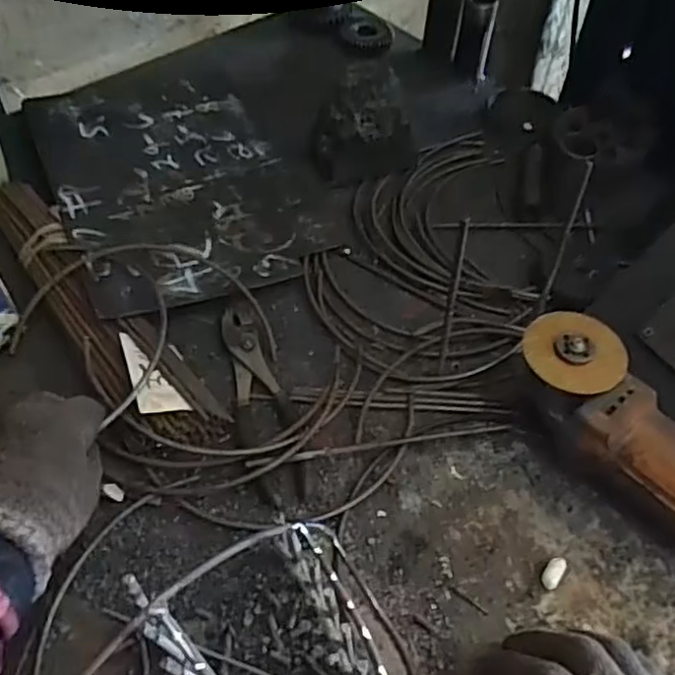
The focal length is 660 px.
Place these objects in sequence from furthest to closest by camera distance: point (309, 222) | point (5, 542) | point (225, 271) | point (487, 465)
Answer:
point (309, 222)
point (225, 271)
point (487, 465)
point (5, 542)

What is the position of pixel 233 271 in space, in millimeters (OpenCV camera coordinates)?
(-99, -63, 625)

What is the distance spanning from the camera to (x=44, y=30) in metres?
0.833

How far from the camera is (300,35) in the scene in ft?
3.007

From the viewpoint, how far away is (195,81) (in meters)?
0.854

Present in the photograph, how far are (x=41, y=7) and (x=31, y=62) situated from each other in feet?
0.228

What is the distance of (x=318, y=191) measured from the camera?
725 millimetres

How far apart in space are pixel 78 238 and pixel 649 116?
61.3 cm

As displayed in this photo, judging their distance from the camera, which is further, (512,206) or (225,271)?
(512,206)

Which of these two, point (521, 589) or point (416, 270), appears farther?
point (416, 270)

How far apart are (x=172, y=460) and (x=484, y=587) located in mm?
256

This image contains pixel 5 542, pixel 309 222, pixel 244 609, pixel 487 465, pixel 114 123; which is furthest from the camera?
pixel 114 123

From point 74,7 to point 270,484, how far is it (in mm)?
681

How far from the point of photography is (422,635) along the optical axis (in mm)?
446

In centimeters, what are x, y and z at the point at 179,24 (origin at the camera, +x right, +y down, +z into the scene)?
(-22.6, -44.8, 94.3)

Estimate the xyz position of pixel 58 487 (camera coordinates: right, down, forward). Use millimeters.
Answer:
(-163, 88, 381)

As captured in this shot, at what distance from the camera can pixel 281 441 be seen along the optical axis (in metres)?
0.525

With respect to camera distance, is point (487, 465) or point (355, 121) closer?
point (487, 465)

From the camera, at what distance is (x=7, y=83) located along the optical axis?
841mm

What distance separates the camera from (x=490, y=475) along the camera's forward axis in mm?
527

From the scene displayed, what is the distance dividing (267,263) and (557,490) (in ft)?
1.089

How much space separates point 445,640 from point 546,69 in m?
1.576

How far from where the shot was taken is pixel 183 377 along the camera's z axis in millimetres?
546
